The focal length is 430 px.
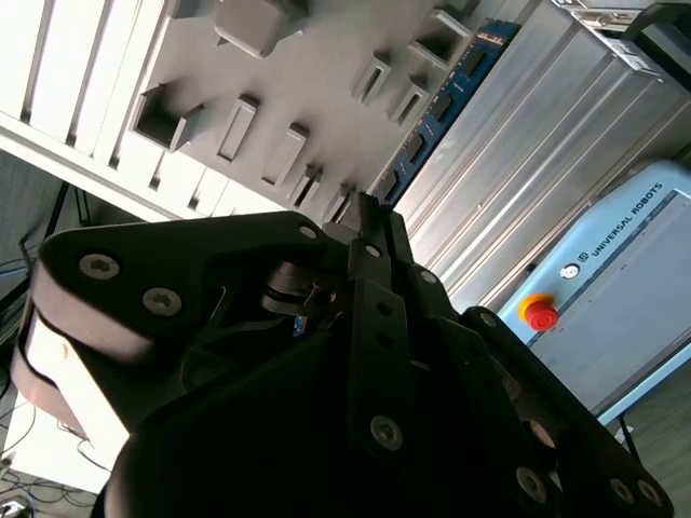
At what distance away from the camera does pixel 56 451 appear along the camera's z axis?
1.818 m

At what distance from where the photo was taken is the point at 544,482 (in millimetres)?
70

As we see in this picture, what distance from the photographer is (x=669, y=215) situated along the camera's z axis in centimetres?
37.9

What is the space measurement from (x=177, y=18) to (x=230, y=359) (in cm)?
30.0

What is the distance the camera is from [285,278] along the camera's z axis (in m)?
0.111

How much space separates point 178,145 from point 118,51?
0.299 ft

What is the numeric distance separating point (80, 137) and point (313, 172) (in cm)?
21.6

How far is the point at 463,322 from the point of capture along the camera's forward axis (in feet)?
0.409

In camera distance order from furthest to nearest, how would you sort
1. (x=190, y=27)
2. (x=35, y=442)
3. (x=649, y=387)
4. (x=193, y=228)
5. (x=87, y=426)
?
(x=35, y=442)
(x=649, y=387)
(x=190, y=27)
(x=193, y=228)
(x=87, y=426)

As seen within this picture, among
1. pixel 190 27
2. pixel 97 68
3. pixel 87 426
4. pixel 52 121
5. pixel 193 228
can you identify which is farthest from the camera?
pixel 52 121

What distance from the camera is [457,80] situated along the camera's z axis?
0.161m

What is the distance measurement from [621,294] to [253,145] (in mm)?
388

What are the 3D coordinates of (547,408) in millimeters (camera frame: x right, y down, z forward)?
(48, 36, 100)

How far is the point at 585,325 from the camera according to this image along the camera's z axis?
0.448 m

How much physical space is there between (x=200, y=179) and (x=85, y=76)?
0.407ft

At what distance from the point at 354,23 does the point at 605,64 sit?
207 millimetres

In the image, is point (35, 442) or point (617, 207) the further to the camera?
point (35, 442)

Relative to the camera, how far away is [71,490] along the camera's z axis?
2064mm

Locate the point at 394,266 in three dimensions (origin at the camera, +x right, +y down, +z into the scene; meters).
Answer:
(0.016, 0.003, 0.134)

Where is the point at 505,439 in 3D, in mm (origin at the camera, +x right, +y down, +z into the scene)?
(28, 32, 75)

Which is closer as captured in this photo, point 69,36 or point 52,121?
point 69,36

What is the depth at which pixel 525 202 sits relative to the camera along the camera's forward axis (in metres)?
0.411
